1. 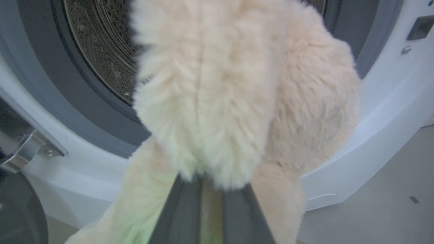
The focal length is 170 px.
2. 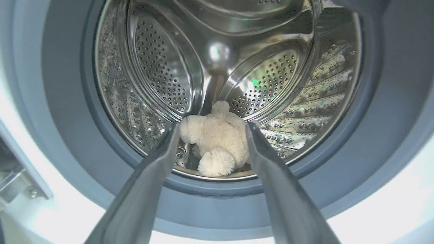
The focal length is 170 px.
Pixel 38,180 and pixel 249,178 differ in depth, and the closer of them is pixel 38,180.
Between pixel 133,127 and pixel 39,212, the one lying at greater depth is pixel 133,127.
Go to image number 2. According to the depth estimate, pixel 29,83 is 4.2 inches from the camera.
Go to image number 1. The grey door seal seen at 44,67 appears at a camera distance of 5.0 inches.
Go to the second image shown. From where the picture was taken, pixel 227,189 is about 10.3 inches away.
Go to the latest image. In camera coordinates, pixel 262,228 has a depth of 7.8 inches.
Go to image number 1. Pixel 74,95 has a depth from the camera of 6.1 inches.
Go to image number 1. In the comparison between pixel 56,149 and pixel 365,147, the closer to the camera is pixel 56,149.
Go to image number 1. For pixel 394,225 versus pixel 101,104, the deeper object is pixel 394,225.
